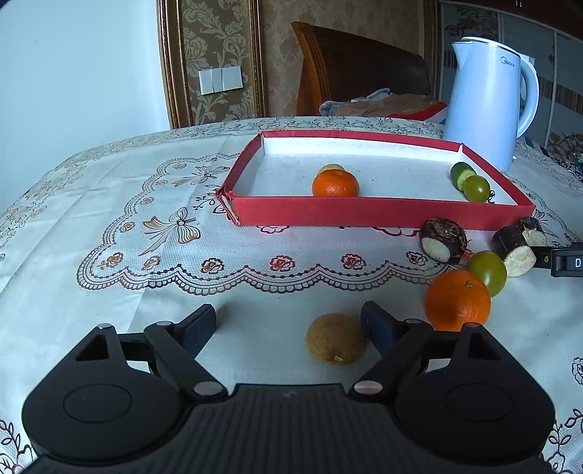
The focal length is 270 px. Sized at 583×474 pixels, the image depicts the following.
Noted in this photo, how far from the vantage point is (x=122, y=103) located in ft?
2.202

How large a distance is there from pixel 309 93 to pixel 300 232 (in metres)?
1.111

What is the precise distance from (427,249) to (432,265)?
13mm

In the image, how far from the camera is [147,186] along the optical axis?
0.326 meters

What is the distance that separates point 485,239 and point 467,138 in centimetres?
26.2

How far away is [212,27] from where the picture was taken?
27.51 inches

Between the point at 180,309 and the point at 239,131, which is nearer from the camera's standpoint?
the point at 180,309

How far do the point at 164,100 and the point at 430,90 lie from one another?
8.470 feet

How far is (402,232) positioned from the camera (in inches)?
8.90

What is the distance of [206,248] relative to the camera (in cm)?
21.8

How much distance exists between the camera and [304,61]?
1045 millimetres

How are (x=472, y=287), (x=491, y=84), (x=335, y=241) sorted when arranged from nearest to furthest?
(x=472, y=287) → (x=335, y=241) → (x=491, y=84)

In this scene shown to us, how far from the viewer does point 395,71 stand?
1.567 meters

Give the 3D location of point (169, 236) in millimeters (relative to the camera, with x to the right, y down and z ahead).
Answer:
(-106, -5, 229)

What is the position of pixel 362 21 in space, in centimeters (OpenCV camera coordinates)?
(47.3, -140.8, 126.9)

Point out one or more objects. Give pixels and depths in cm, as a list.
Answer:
- green tomato [476, 187]: 24.9 cm
- wooden chair [350, 80]: 121.7 cm
- red tray [364, 215]: 22.2 cm
- brown round fruit [336, 344]: 13.1 cm

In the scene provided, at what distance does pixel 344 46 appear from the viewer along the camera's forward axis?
1.148 metres

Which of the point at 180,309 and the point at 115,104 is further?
the point at 115,104
